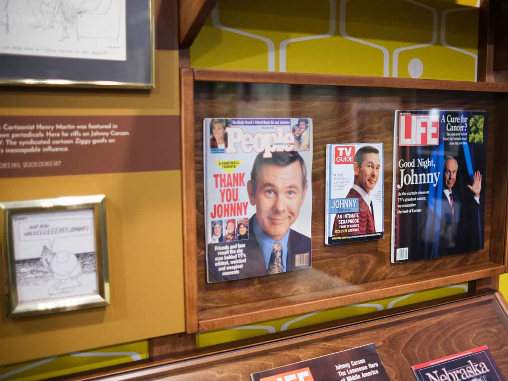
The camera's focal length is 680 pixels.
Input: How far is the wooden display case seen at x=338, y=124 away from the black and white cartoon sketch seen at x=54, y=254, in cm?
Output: 56.0 cm
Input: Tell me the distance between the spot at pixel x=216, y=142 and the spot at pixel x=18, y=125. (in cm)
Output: 31.9 cm
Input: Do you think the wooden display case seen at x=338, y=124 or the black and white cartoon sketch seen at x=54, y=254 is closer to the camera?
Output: the black and white cartoon sketch
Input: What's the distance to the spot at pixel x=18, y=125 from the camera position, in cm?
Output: 104.3 cm
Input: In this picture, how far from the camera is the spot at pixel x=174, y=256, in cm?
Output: 116.7 cm
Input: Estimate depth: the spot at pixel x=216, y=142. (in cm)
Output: 118.5 cm
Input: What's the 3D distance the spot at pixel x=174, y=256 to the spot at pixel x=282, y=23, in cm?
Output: 46.7 cm
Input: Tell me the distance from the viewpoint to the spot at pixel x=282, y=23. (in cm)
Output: 125.1 cm
